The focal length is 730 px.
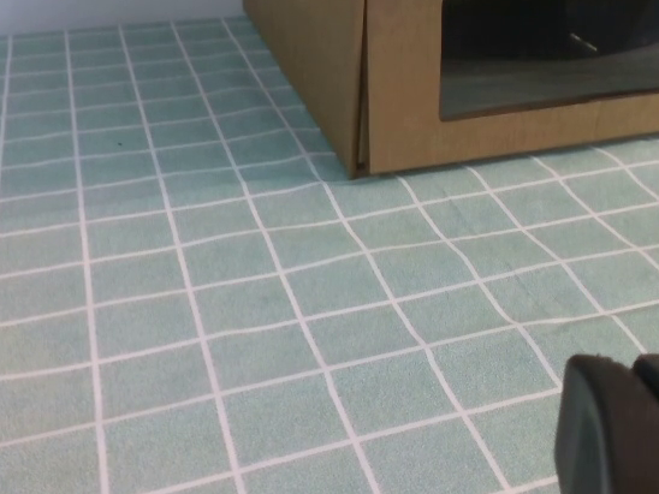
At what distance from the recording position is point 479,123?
420 mm

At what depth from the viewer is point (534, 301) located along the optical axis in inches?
13.37

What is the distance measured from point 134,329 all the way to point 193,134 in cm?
18.2

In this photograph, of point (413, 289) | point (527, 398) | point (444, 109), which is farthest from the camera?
point (444, 109)

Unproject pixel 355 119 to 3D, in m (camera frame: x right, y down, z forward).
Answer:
(0.014, -0.071, 0.406)

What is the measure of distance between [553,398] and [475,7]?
213 millimetres

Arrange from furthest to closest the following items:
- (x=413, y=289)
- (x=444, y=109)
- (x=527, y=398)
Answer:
(x=444, y=109), (x=413, y=289), (x=527, y=398)

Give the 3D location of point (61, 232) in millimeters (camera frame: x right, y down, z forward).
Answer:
(-138, -7, 380)

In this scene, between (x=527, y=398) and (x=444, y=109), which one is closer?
(x=527, y=398)

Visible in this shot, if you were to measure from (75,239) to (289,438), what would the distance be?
170 mm

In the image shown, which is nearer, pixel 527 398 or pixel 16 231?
pixel 527 398

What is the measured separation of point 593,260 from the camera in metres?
0.364

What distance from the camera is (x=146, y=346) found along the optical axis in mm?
314

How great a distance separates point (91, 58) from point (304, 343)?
355mm

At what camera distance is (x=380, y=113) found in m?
0.399

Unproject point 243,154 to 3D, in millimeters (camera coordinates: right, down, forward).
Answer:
(-53, -57, 448)

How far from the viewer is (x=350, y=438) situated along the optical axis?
27.5 cm

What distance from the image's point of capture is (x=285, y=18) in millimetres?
518

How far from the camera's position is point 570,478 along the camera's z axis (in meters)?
0.110

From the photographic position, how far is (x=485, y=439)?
0.275m

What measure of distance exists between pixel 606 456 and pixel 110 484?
21.3 cm

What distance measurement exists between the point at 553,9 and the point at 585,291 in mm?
165

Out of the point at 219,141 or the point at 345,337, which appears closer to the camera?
the point at 345,337
